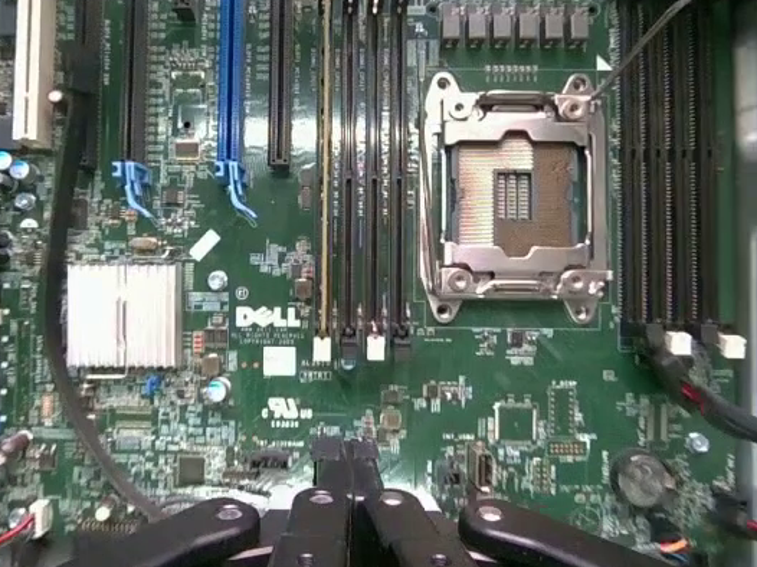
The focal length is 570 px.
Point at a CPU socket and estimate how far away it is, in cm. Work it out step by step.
Location: (513, 190)
Opposite edges: (515, 91), (515, 298)
Apparent size = 298 − 91 = 207 px
Physical size ≈ 8.5 cm
Distance = focal length × physical size / apparent size = 570 × 8.5 / 207 = 23.4 cm
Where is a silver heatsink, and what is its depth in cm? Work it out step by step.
Location: (123, 307)
Opposite edges: (66, 316), (182, 316)
Apparent size = 182 − 66 = 116 px
Physical size ≈ 4.7 cm
Distance = focal length × physical size / apparent size = 570 × 4.7 / 116 = 23.1 cm
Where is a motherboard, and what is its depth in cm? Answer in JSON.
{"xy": [369, 213], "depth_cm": 23.4}
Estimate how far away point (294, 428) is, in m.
0.235
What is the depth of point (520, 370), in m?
0.233
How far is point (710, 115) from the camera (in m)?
0.232
